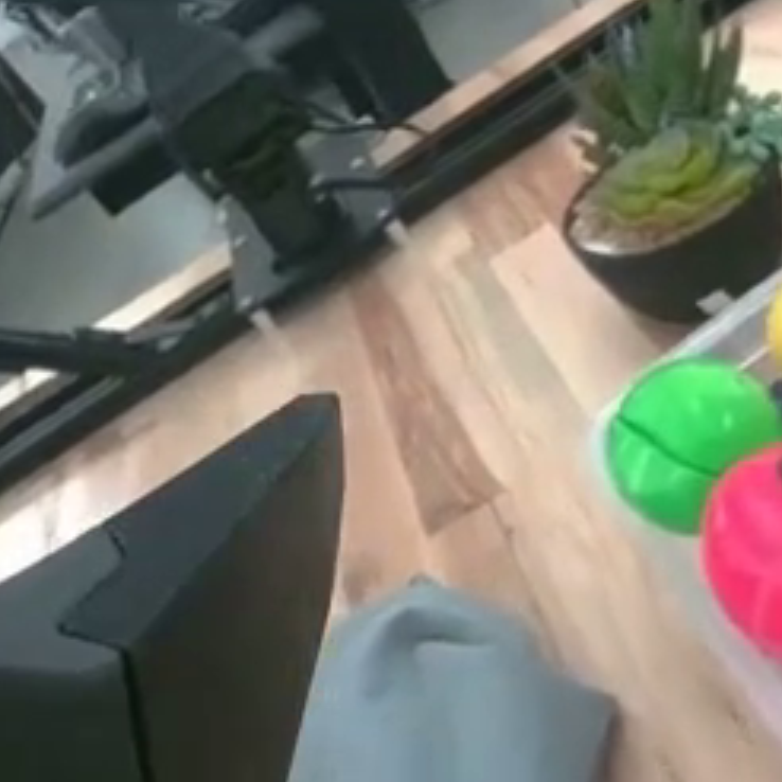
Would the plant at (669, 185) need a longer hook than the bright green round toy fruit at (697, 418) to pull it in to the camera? yes
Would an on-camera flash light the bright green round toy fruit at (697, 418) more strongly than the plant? yes
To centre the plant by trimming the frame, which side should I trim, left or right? left
